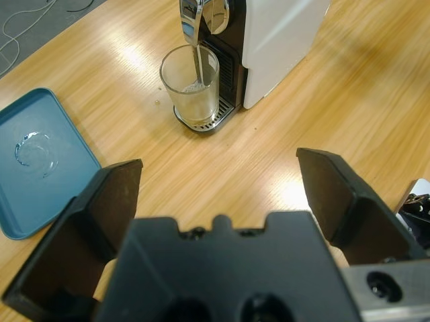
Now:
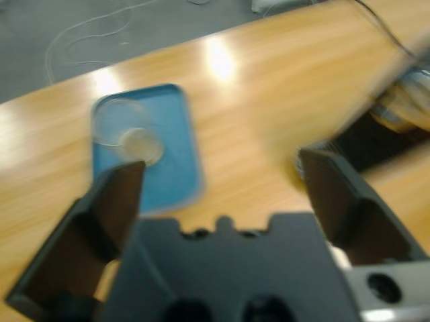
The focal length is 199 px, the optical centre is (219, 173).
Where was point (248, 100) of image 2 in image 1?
[120, 76]
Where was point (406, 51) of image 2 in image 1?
out of view
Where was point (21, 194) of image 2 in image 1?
out of view
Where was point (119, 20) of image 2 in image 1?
[11, 54]
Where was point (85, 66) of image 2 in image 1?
out of view
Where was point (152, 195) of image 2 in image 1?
[54, 195]
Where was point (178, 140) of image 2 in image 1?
[63, 136]
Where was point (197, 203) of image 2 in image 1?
hidden
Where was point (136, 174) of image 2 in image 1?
on the gripper
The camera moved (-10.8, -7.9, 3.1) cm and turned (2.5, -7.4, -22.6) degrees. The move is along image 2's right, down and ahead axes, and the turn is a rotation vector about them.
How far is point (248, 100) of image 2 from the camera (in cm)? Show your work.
In image 1: (120, 76)
Lens distortion: small
Corrected for the turn = (120, 76) rotated by (-2.5, 7.4, 22.6) degrees = (191, 66)
Parallax in x = 191 − 248 = -57 px
Pixels from centre = 191 − 219 = -28 px
Depth = (focal length × move right − pixels from centre × move ahead) ÷ parallax = (199 × (-10.8) − (-28) × 3.1) ÷ (-57) = (-2149.2 − (-86.8)) ÷ (-57) = -2062.4 ÷ (-57) = 36.2 cm
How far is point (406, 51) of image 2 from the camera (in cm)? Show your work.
In image 1: out of view, so can't triangulate
Depth by eye ≈ 40.0 cm
